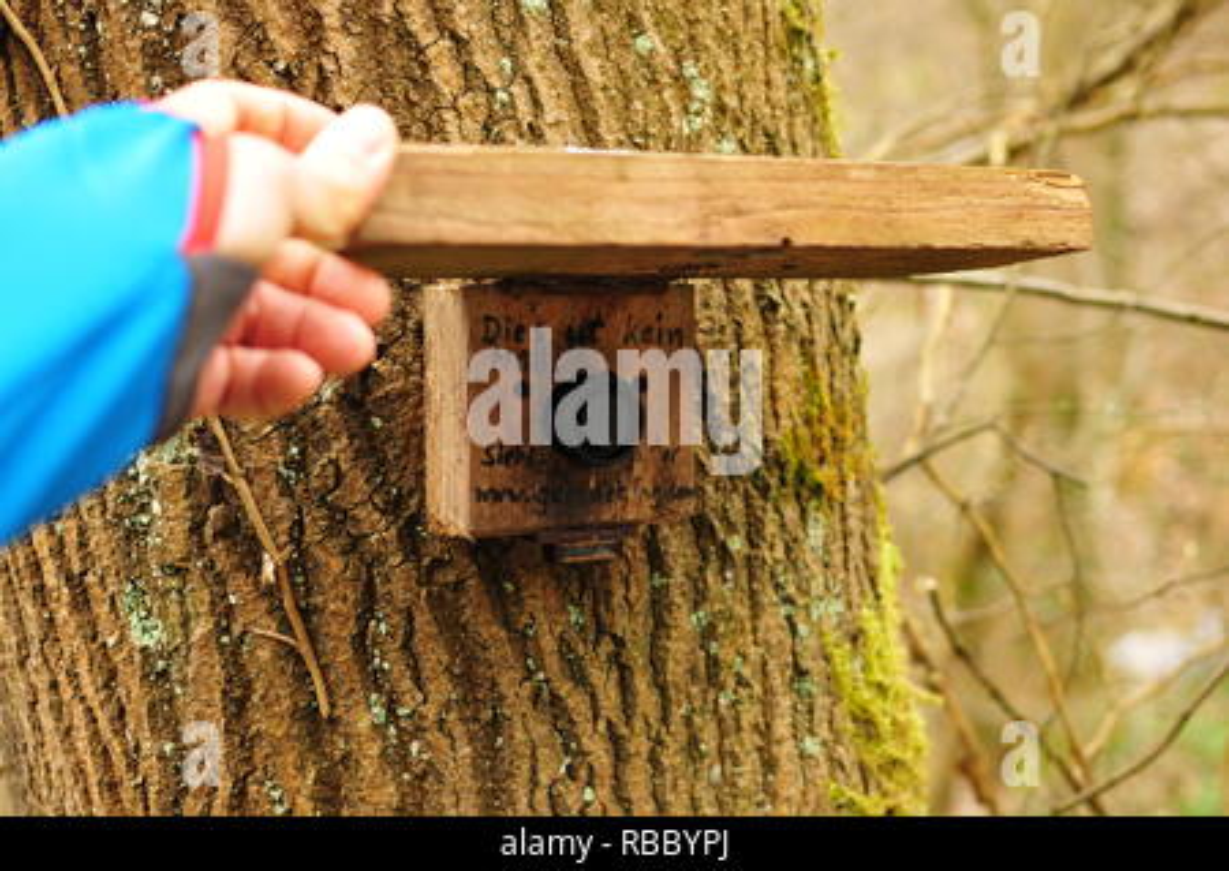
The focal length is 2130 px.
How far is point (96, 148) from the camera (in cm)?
48.0
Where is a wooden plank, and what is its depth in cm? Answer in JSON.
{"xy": [708, 217], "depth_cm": 56.2}
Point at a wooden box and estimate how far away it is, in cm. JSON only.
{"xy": [547, 468], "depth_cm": 65.4}
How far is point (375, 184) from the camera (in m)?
0.521
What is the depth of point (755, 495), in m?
0.738
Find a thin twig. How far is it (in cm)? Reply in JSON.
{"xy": [1022, 612], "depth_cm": 101.3}
